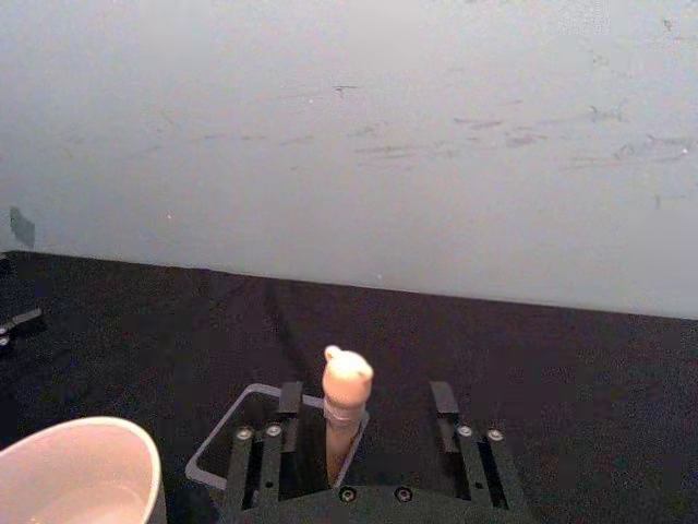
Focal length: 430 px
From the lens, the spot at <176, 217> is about 569 millimetres away.
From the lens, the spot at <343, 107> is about 411 millimetres away.
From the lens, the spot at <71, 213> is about 647 millimetres away.
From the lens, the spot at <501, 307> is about 430 millimetres away.
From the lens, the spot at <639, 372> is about 336 millimetres away.
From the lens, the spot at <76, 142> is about 566 millimetres away.
